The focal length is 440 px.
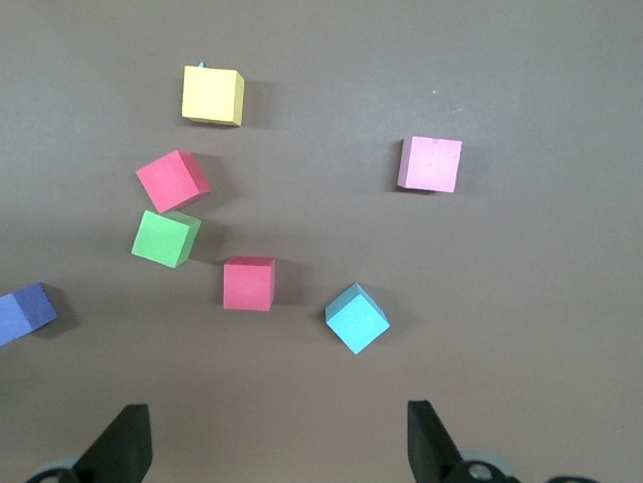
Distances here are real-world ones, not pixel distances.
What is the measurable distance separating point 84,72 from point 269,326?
425 mm

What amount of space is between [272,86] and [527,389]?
555mm

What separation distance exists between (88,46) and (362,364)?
572 millimetres

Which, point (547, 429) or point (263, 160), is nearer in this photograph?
point (263, 160)

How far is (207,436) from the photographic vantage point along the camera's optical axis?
25.57 inches

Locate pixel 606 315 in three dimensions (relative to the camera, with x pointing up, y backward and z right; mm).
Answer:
(-103, -616, 398)

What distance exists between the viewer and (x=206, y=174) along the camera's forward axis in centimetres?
59.3

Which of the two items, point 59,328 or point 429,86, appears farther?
point 59,328

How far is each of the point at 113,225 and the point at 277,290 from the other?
9.70 inches

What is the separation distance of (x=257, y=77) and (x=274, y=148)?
94 mm

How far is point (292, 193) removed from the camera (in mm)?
595

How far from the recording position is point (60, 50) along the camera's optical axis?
1.862 ft

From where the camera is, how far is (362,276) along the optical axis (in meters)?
0.611

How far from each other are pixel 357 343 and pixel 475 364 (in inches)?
7.55

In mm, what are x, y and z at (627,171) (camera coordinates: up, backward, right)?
(93, -586, 404)

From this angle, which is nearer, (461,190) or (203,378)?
(461,190)

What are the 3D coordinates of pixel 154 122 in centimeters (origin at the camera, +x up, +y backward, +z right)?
(16.0, -58.2, -22.5)

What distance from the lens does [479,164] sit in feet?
1.926

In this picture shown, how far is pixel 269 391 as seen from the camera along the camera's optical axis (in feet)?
2.094

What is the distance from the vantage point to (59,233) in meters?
0.603

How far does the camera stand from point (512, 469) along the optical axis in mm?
653
